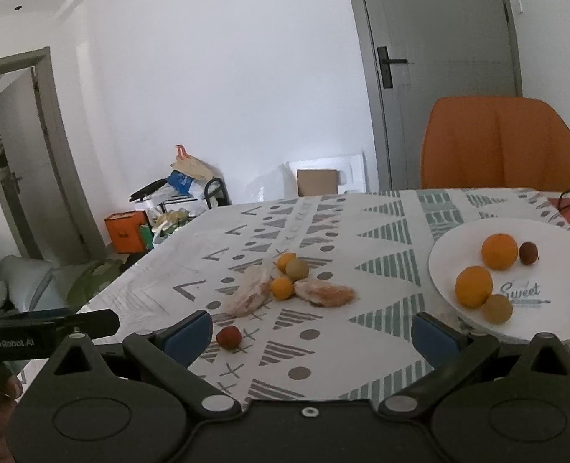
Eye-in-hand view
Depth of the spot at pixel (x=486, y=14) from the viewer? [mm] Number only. 1089
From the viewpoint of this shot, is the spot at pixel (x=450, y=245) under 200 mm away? nope
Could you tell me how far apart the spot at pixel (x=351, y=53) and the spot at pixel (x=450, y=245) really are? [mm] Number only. 1525
